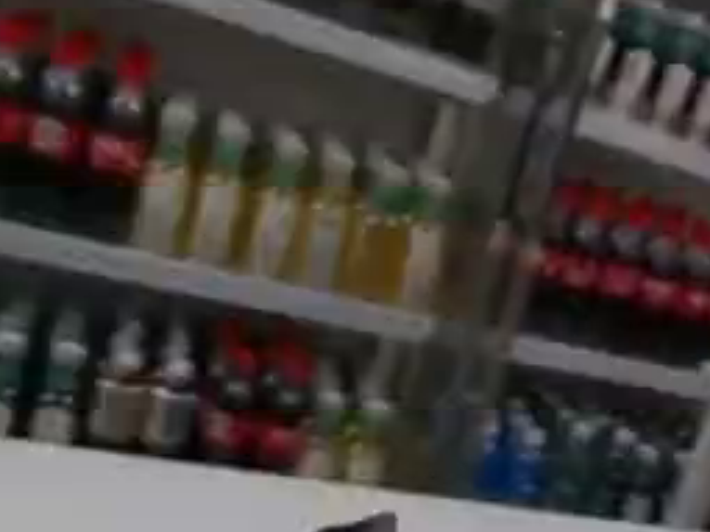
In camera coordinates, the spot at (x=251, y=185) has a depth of 51.7 inches.
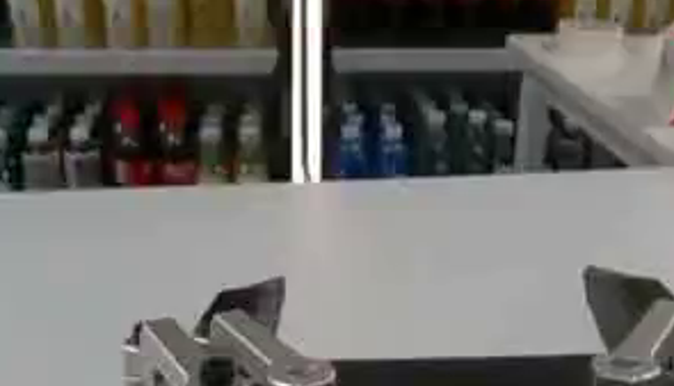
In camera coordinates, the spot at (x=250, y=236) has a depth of 21.2 inches.
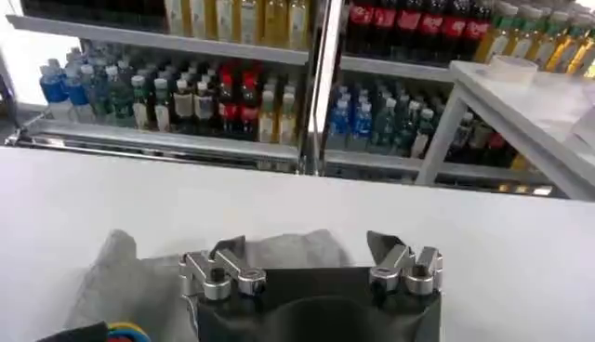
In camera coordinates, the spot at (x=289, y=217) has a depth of 9.9 inches.
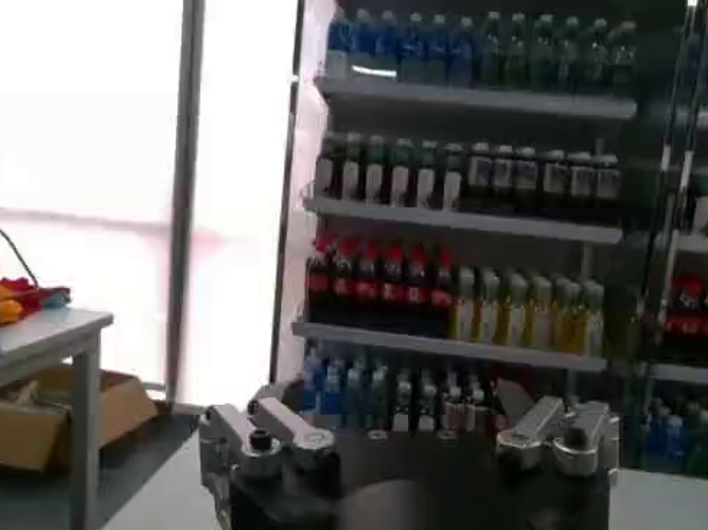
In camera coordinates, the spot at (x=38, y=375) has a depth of 85.5 inches.
